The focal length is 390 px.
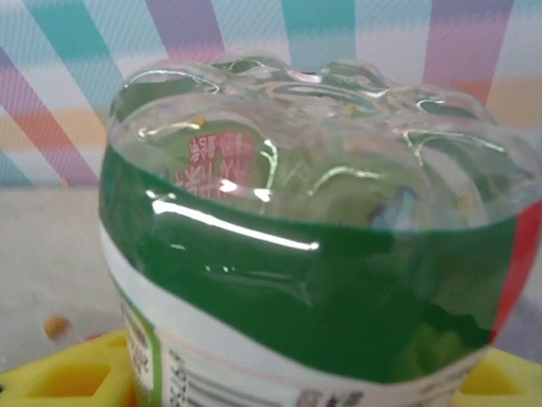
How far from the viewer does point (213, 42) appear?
0.526 meters

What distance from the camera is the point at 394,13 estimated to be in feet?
1.516

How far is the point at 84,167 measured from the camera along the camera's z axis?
0.784 meters

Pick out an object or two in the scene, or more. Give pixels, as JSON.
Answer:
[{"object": "green-labelled bottle", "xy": [320, 281]}]

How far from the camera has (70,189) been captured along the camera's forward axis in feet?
2.575

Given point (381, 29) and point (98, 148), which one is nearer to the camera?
point (381, 29)

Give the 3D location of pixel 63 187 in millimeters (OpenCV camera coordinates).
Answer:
(-426, -32, 796)

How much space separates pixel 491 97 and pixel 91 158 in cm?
69.1

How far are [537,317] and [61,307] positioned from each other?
66.7 cm

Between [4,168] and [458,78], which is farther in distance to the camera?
[4,168]

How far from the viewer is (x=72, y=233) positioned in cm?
70.9

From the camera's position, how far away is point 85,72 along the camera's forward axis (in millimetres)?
594

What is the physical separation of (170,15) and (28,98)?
32.8cm

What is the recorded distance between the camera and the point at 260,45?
0.521 meters

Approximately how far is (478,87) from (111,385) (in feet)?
1.913

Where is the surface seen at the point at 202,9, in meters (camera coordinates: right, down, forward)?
(-0.087, -0.247, 0.490)

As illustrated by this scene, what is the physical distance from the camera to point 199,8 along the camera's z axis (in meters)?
0.489

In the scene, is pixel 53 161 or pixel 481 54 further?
pixel 53 161
